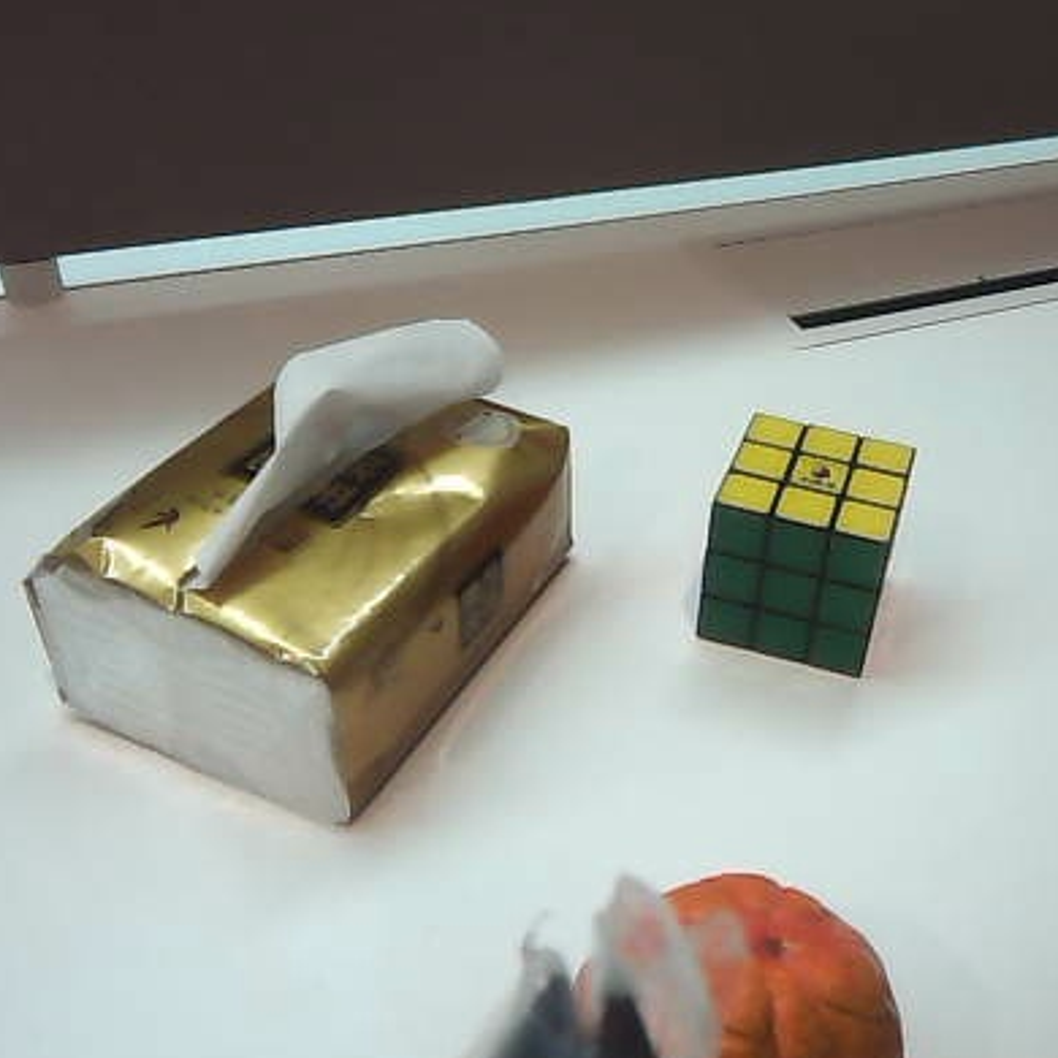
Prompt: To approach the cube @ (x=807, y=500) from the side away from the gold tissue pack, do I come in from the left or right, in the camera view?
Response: Right.

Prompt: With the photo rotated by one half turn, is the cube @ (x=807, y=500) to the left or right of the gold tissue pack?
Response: Left.

